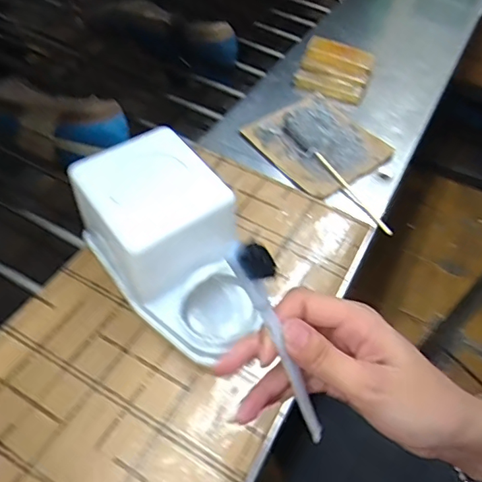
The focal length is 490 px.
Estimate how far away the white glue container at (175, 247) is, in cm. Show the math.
Opposite edges: (109, 148), (244, 336)
True size ≈ 19.8 cm
Size in pixels = √((244 − 109)² + (336 − 148)²) = 231 px
Depth = focal length × true size ÷ size in pixels = 490 × 19.8 ÷ 231 = 42.0 cm
